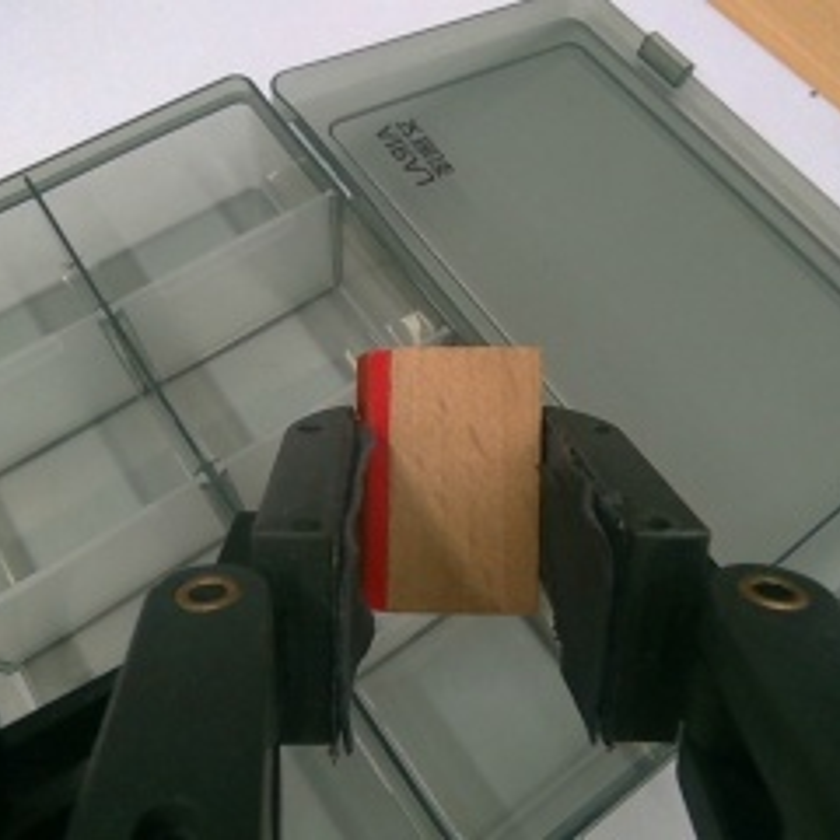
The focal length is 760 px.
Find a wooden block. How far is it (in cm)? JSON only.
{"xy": [449, 397], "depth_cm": 8.7}
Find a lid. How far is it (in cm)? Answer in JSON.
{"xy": [624, 239], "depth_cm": 23.2}
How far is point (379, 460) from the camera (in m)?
0.091
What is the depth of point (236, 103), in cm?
20.9
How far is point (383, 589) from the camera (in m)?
0.091
